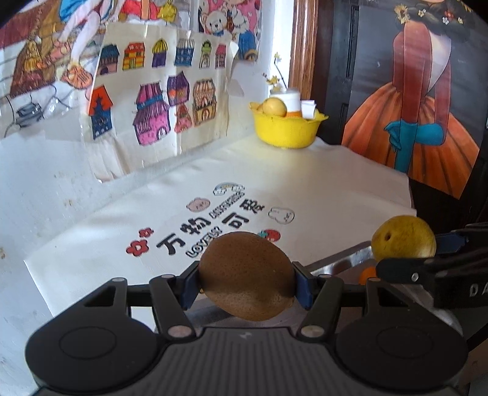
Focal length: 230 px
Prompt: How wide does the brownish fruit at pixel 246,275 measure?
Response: 58 mm

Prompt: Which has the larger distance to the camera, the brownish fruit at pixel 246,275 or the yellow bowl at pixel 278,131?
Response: The yellow bowl

